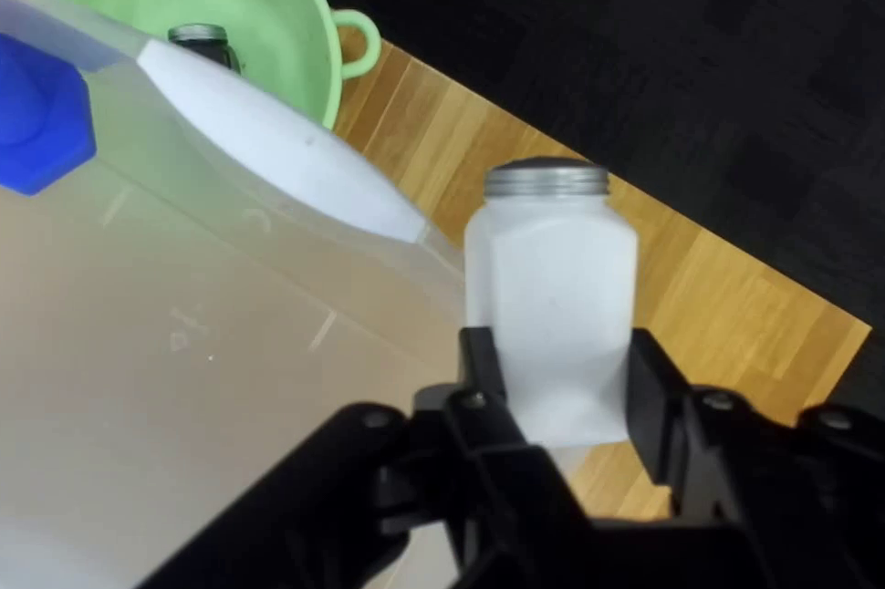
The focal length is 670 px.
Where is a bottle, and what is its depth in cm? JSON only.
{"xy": [550, 244], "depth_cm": 15.6}
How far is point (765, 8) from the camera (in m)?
1.210
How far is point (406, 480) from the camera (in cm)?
11.7
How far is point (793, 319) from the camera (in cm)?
47.2
